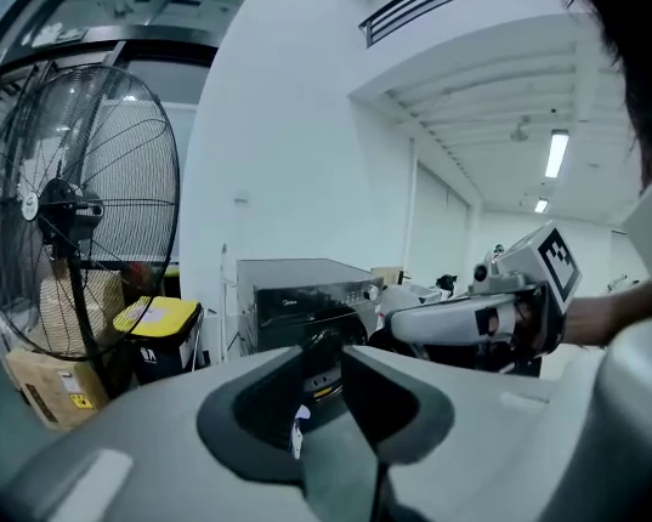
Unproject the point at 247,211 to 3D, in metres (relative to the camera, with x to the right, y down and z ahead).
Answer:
(-0.516, -0.324, 1.120)

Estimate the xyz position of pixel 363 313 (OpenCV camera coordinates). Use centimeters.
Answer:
(16.6, 23.3, 78.5)

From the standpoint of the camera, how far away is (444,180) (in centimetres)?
300.5

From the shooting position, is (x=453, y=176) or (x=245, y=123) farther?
(x=453, y=176)

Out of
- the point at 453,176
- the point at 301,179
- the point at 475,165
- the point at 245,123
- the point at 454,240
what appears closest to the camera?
the point at 245,123

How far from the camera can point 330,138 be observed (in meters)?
1.364

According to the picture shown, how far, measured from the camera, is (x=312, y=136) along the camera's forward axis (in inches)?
50.01

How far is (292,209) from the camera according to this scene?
1.298 m

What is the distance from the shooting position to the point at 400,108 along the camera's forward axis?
163.8 centimetres

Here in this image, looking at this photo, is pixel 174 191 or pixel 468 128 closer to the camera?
pixel 174 191

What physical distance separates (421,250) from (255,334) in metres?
2.992

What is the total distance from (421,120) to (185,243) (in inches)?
110.45

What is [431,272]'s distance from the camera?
330.7 cm

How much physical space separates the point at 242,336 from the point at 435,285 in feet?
12.583

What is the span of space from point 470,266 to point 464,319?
5.745 meters

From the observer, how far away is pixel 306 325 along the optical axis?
62.1 centimetres

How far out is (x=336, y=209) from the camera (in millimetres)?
1531
